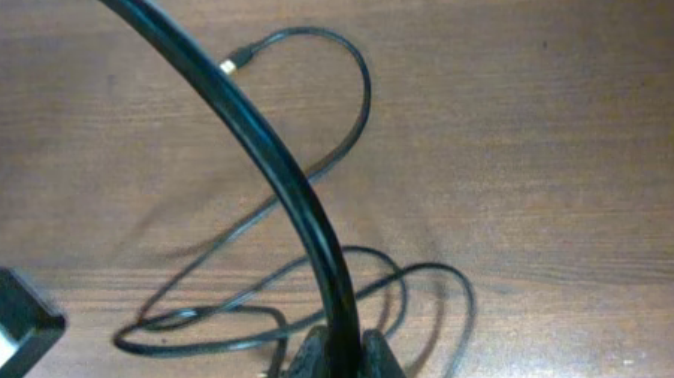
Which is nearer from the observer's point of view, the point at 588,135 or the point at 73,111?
the point at 588,135

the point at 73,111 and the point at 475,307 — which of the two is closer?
the point at 475,307

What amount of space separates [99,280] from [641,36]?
555mm

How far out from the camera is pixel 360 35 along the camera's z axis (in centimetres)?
46.6

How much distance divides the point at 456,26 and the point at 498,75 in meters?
0.063

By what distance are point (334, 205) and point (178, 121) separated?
16.9 centimetres

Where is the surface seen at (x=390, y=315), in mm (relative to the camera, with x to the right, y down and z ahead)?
(47, 110, 423)

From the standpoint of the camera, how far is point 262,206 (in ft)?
1.462

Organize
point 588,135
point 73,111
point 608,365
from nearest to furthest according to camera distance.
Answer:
1. point 608,365
2. point 588,135
3. point 73,111

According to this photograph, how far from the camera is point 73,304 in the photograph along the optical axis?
0.444 metres

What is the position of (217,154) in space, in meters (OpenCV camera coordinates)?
(-0.111, -0.032, 0.456)

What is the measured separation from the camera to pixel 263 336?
42.7 centimetres

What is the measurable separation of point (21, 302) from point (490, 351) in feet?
1.133

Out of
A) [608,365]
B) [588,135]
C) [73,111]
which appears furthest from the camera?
[73,111]

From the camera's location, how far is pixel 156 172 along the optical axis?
0.458 m

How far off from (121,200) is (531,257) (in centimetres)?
37.5

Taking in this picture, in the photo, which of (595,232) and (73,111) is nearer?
(595,232)

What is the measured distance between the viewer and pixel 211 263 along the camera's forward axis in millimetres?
441

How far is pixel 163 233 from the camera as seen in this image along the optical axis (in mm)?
448

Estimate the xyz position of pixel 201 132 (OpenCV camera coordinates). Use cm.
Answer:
(-12.8, -5.4, 46.1)

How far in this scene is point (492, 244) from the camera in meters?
0.426

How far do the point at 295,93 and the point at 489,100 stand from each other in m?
0.183

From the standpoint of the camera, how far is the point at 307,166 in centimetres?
44.9
